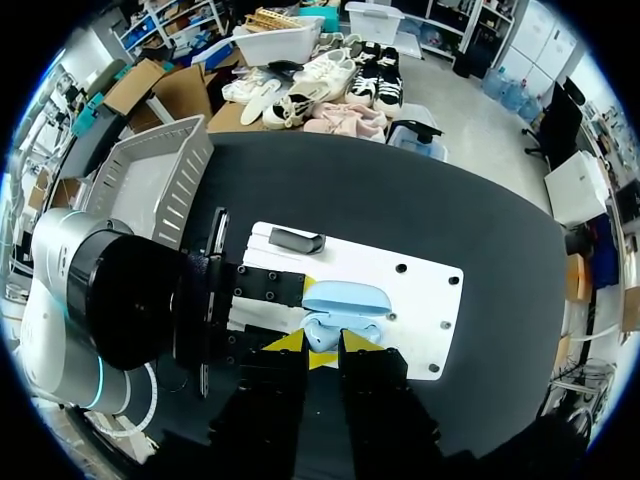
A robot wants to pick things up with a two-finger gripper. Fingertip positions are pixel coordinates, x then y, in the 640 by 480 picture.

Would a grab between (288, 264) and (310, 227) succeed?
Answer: Yes

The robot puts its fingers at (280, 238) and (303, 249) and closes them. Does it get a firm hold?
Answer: No

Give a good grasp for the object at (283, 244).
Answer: [[294, 261], [303, 229]]

